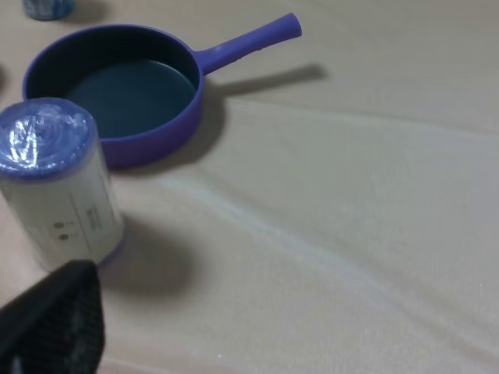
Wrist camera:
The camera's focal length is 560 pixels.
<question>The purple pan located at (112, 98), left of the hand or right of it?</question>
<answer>Left</answer>
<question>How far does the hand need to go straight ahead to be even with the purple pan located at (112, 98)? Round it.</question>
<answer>0.38 metres</answer>
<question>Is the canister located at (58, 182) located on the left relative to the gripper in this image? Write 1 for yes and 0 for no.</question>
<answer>1</answer>
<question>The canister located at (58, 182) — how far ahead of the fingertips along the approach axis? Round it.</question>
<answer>0.19 metres</answer>
